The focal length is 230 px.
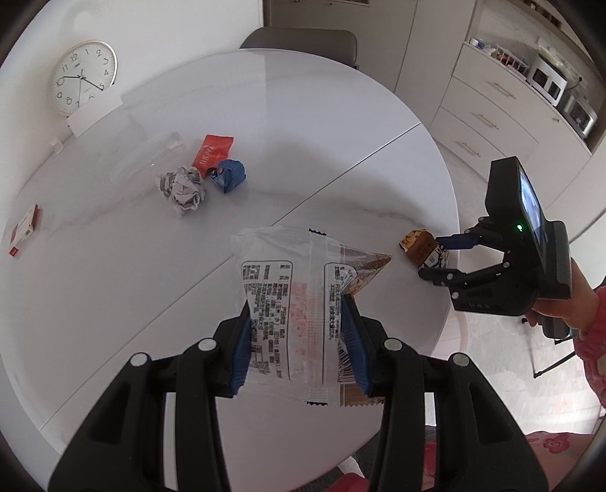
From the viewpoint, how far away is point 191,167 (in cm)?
28.4

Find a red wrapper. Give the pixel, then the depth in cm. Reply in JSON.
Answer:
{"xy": [210, 151], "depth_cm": 29.6}

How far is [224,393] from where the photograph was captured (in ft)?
0.201

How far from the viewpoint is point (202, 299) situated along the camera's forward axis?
0.226m

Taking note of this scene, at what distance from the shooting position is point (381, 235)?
0.269 metres

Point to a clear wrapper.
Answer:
(292, 303)

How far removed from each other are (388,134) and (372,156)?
0.275ft

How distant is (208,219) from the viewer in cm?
27.1

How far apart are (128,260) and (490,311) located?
0.396 meters

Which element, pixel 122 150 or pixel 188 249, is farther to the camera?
pixel 122 150

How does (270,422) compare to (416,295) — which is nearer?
(270,422)

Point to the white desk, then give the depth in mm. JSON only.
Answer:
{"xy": [152, 288], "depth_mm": 228}

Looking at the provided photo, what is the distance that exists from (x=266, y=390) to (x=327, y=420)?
0.140m

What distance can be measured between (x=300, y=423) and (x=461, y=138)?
6.515 ft

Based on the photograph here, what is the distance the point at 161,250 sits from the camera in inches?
9.82

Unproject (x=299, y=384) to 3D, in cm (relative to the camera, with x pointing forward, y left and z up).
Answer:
(9.0, 0.0, -6.1)

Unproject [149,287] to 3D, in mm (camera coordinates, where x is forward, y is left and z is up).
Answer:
(227, 173, -48)

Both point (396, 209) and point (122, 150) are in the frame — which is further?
point (122, 150)

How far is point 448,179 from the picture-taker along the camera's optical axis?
326 mm

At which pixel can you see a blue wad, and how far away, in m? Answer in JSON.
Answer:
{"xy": [229, 174], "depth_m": 0.266}

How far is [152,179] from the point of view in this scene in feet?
0.995
